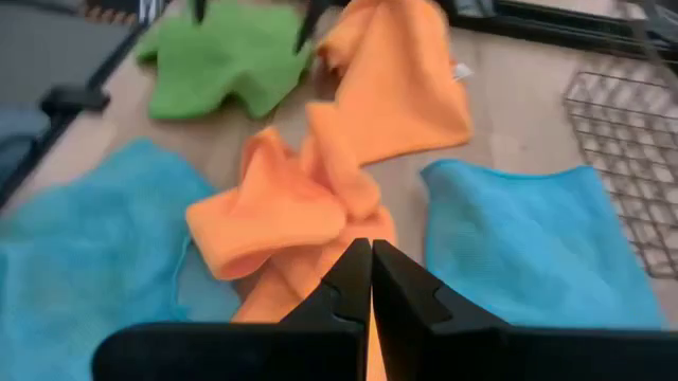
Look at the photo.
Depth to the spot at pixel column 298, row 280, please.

9.4 in.

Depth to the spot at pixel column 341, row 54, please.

14.1 in.

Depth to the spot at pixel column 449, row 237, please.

10.7 in.

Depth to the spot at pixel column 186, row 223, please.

9.8 in.

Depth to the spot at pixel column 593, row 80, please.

17.9 in.

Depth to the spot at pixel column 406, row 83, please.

14.1 in.

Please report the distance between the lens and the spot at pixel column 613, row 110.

16.7 in.

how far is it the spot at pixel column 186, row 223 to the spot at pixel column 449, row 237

7.8 in.

